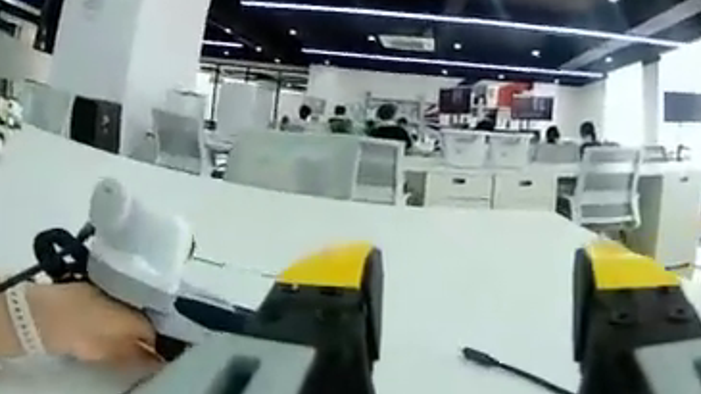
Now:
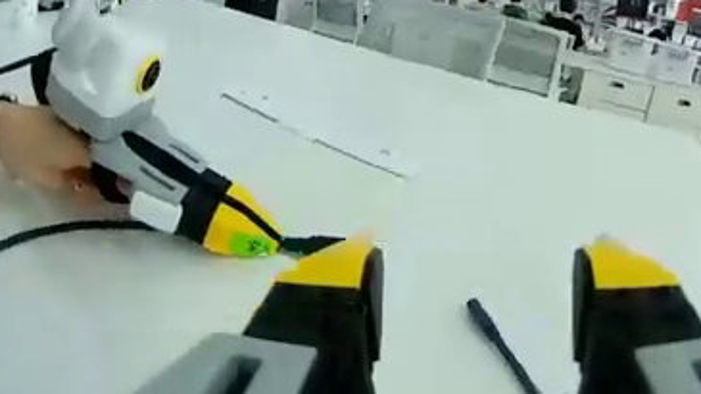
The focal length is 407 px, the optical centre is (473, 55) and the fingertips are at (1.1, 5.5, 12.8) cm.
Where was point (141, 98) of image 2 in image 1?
[183, 268]
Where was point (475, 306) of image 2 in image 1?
[474, 350]
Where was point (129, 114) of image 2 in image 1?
[178, 283]
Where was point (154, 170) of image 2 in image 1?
[197, 325]
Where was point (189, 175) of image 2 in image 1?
[225, 317]
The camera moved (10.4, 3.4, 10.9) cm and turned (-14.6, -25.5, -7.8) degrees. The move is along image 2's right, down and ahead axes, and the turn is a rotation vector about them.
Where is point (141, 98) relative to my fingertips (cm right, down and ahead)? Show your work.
Same point in image 1: (183, 268)
Lens distortion: large, but it has little effect on this depth
Corrected for the turn = (183, 268) rotated by (14.6, 25.5, 7.8) degrees = (400, 104)
Shift in x = 400 − 141 = 259 px
Pixels from centre = 400 − 473 = -73 px
Depth = (focal length × move right − pixels from centre × move ahead) / shift = (407 × 10.4 − (-73) × 10.9) / 259 = (4232.8 − (-795.7)) / 259 = 5028.5 / 259 = 19.4 cm
Right of the camera ≈ -21.2 cm
Down from the camera ≈ 2.8 cm
From the fingertips = (right, down, depth) − fingertips = (-21.2, 2.8, 19.4) − (1.1, 5.5, 12.8) = (-22.3, -2.7, 6.6) cm
Is that point where the fingertips would close? no
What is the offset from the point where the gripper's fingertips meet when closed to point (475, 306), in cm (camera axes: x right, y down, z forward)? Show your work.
Same point in image 1: (474, 350)
Lens distortion: too large to triangulate
Estimated depth ≈ 20.9 cm
Right of the camera ≈ 0.1 cm
Down from the camera ≈ 14.9 cm
From the fingertips = (right, down, depth) − fingertips = (0.1, 14.9, 20.9) − (1.1, 5.5, 12.8) = (-1.0, 9.4, 8.1) cm
Is that point where the fingertips would close? no
